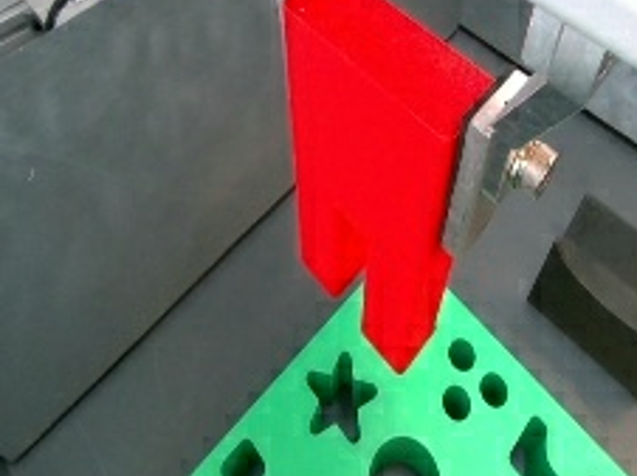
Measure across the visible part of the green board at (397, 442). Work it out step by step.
Physical size ≈ 28.2 cm
Edge pixels: (218, 442), (596, 442)
Size in pixels = 596 − 218 = 378 px
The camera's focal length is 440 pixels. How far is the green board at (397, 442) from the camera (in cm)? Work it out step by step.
Depth = focal length × physical size ÷ size in pixels = 440 × 28.2 ÷ 378 = 32.8 cm
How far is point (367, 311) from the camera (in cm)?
18.8
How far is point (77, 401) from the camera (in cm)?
39.0
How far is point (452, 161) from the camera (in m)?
0.12
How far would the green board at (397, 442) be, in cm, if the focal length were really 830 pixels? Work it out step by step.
Depth = focal length × physical size ÷ size in pixels = 830 × 28.2 ÷ 378 = 61.9 cm
